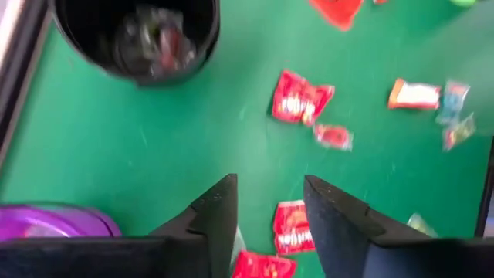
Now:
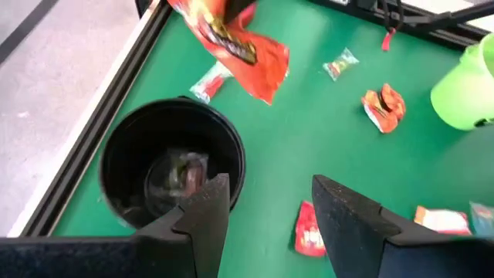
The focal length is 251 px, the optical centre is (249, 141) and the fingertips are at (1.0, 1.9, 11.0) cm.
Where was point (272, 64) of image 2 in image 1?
out of view
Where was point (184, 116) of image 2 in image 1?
out of view
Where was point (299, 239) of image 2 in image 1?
[277, 105]
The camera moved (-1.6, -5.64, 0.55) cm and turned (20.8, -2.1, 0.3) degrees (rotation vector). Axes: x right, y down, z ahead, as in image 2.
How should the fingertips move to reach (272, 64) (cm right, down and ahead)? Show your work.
Same point in image 1: out of view, so can't triangulate
Estimated depth: about 13.3 cm
Right of the camera = (x - centre x) * depth / focal length = (272 - 249) * 13.3 / 251 = 1.2 cm
Down from the camera = (y - centre y) * depth / focal length = (64 - 141) * 13.3 / 251 = -4.1 cm
Offset = (right, down, depth) - fingertips = (1.2, -4.1, 13.3) - (1.0, 1.9, 11.0) = (0.2, -6.0, 2.3) cm
Between the fingers? no
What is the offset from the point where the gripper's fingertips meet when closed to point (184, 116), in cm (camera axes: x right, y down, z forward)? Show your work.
Same point in image 1: out of view, so can't triangulate
Estimated depth: about 30.2 cm
Right of the camera = (x - centre x) * depth / focal length = (184 - 249) * 30.2 / 251 = -7.8 cm
Down from the camera = (y - centre y) * depth / focal length = (116 - 141) * 30.2 / 251 = -3.0 cm
Offset = (right, down, depth) - fingertips = (-7.8, -3.0, 30.2) - (1.0, 1.9, 11.0) = (-8.8, -4.9, 19.2) cm
Between the fingers? no
